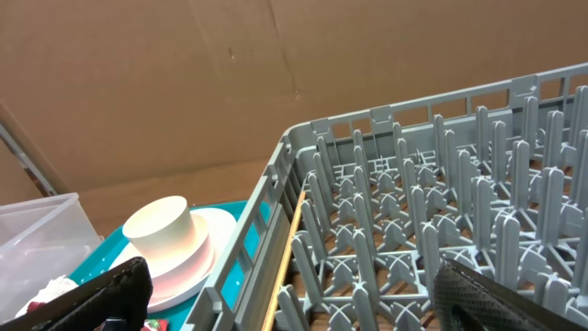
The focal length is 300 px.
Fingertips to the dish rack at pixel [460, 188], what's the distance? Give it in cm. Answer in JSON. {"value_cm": 29.2}
